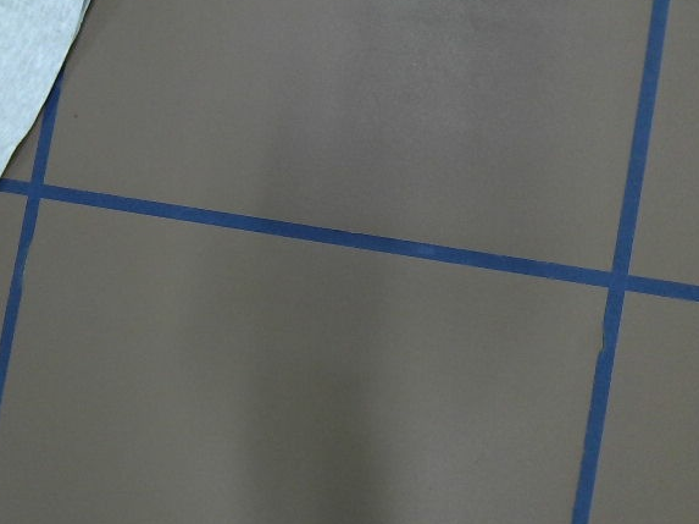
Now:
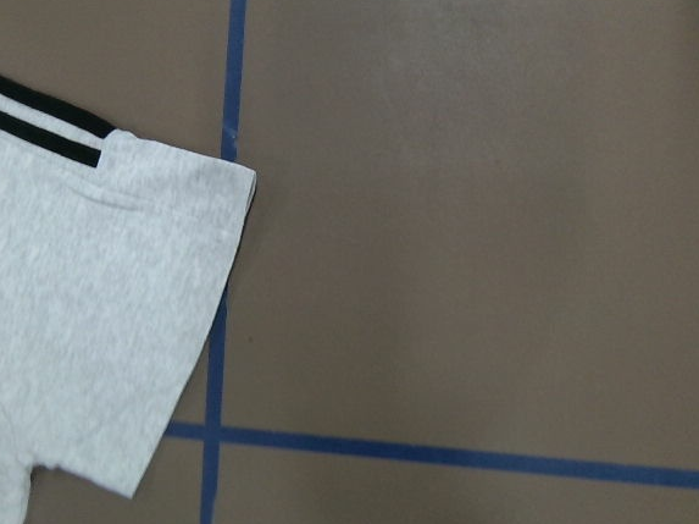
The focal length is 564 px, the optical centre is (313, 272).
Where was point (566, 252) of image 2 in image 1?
[327, 61]
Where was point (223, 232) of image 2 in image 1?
[63, 24]
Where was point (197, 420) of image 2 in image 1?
[24, 179]
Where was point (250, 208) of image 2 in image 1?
[89, 7]
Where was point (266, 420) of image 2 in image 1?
[79, 181]
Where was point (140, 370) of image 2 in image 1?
out of view
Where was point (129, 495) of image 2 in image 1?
out of view
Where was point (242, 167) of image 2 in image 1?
out of view
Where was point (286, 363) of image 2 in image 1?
[101, 136]
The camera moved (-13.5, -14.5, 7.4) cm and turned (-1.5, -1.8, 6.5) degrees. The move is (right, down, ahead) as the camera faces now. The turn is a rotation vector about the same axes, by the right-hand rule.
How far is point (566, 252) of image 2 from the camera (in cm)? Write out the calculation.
In image 1: (327, 61)
Lens distortion: small
Corrected for the turn = (327, 61) rotated by (1.5, 1.8, -6.5) degrees = (320, 43)
Parallax in x = 320 − 566 = -246 px
Pixels from centre = 320 − 313 = 7 px
Depth = (focal length × move right − pixels from centre × move ahead) ÷ parallax = (564 × (-13.5) − 7 × 7.4) ÷ (-246) = (-7614 − 51.8) ÷ (-246) = -7665.8 ÷ (-246) = 31.2 cm
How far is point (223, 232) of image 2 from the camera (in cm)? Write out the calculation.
In image 1: (63, 24)
Lens distortion: small
Corrected for the turn = (63, 24) rotated by (1.5, 1.8, -6.5) degrees = (54, 39)
Parallax in y = 39 − 232 = -193 px
Pixels from centre = 39 − 272 = -233 px
Depth = (focal length × move down − pixels from centre × move ahead) ÷ parallax = (564 × (-14.5) − (-233) × 7.4) ÷ (-193) = (-8178 − (-1724.2)) ÷ (-193) = -6453.8 ÷ (-193) = 33.4 cm
